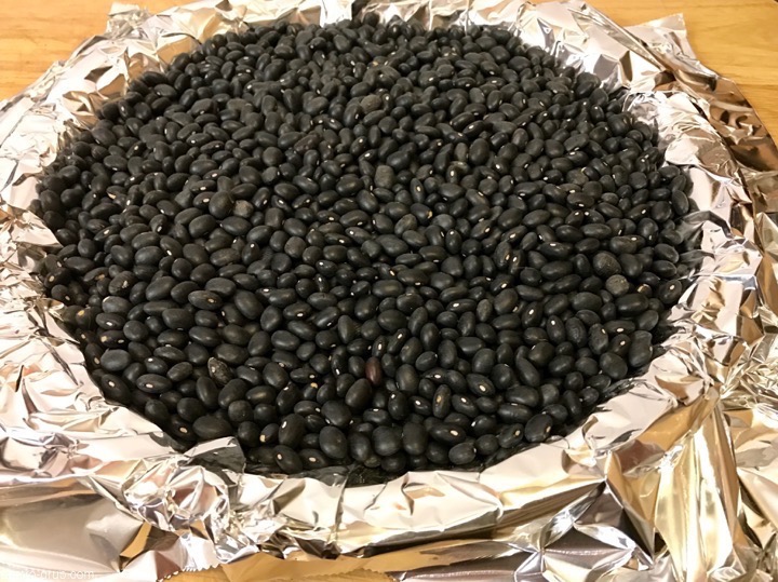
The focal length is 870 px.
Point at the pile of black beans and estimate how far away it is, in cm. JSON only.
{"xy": [363, 243], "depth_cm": 31.3}
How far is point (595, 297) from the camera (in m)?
0.297
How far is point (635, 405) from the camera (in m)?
0.268
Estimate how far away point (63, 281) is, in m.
0.306
